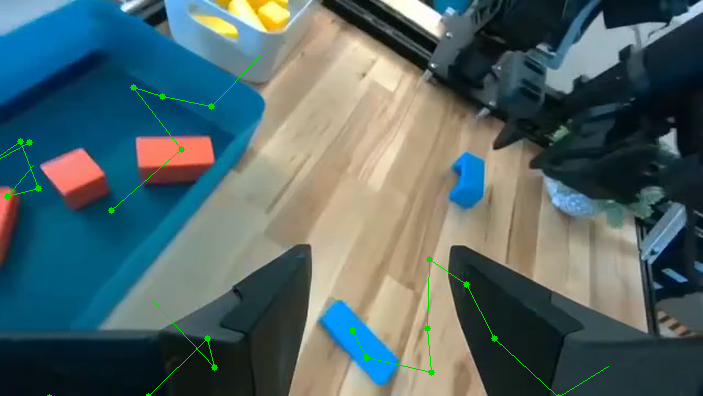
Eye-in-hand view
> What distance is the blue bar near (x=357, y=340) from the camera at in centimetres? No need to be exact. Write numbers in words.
Thirty-one centimetres
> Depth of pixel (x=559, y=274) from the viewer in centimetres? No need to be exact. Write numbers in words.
Forty-five centimetres
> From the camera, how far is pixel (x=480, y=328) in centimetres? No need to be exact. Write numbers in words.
Nine centimetres
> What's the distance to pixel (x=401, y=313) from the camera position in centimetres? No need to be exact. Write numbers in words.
Thirty-five centimetres
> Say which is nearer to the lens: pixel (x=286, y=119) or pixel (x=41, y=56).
Pixel (x=41, y=56)
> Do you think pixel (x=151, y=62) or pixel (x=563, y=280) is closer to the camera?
Pixel (x=151, y=62)
